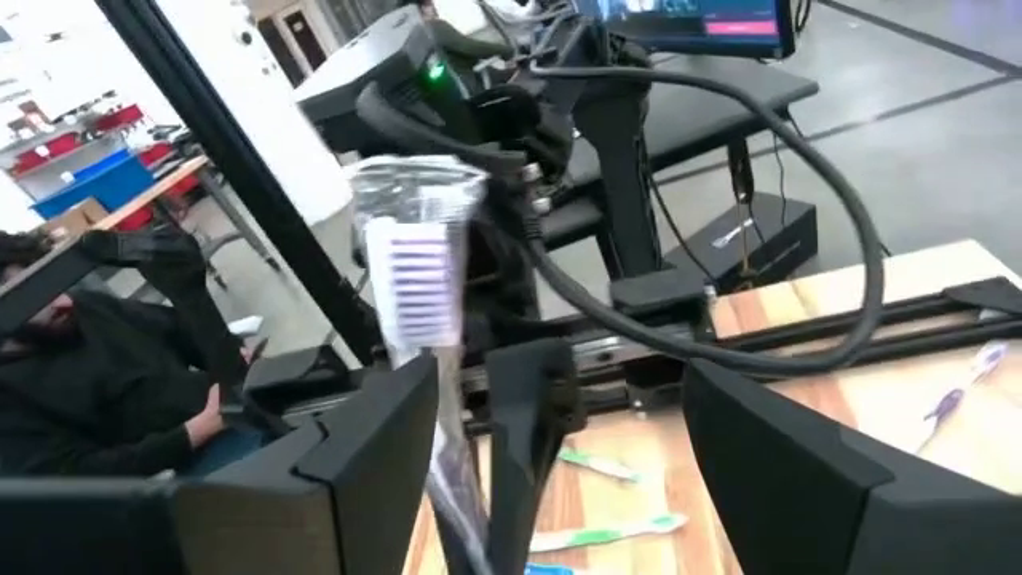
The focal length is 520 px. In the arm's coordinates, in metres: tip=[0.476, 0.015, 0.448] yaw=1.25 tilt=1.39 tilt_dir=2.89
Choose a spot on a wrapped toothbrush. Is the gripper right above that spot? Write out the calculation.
Wrapped toothbrush: pixel (417, 272)
Spot straight below the gripper: below the picture
Offset right in the picture: about -0.021 m
Offset up in the picture: about 0.013 m
Picture right, in the arm's axes = (cos(yaw), sin(yaw)) = (cos(1.25), sin(1.25)) = (0.315, 0.949)
Picture up, in the arm's axes = (-sin(yaw), cos(yaw)) = (-0.949, 0.315)
Move = offset right * picture right + offset up * picture up = -0.021 * (0.315, 0.949) + 0.013 * (-0.949, 0.315) = (-0.019, -0.016) m
Target = tip + move = (0.476, 0.015) + (-0.019, -0.016) = (0.457, -0.001) m
Length of the move = sqrt((-0.019)^2 + (-0.016)^2) = 0.025 m
Lined up (within 0.02 m)? 0.025 >= 0.02, so no
